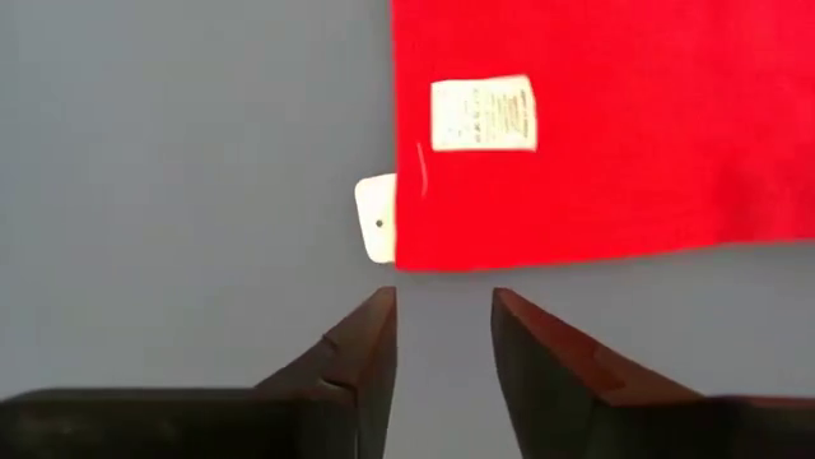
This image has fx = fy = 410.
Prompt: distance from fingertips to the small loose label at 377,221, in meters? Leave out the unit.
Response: 0.070

